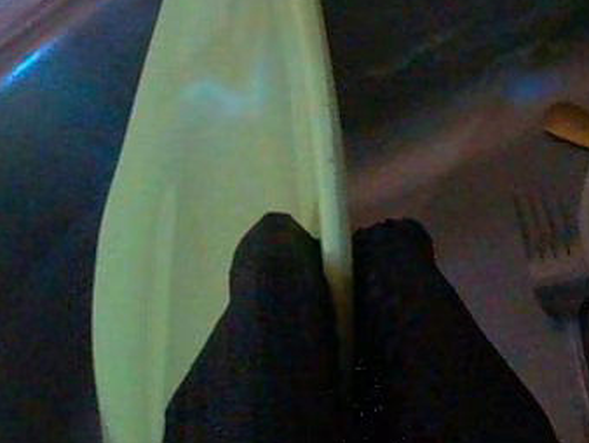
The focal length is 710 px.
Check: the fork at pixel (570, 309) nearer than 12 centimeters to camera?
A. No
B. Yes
A

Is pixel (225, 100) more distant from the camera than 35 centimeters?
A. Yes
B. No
B

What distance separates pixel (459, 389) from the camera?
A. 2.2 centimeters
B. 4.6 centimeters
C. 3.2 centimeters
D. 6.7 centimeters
D

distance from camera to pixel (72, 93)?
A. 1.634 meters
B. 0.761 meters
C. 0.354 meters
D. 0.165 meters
C

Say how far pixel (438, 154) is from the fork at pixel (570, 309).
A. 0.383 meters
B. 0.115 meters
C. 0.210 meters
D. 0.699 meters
B

